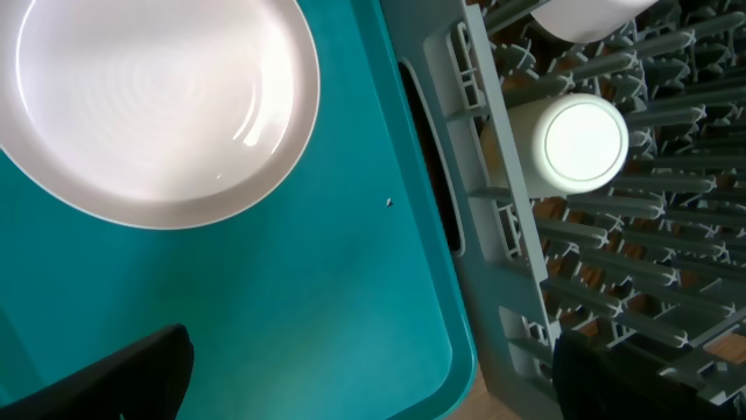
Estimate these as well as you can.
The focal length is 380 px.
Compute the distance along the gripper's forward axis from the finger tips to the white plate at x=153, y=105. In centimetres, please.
17.4 centimetres
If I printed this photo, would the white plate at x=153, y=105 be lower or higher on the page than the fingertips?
higher
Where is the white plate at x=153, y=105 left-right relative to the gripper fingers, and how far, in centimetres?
14.1 centimetres to the left
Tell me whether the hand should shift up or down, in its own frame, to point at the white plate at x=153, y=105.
up
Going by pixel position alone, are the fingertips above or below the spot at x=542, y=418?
above
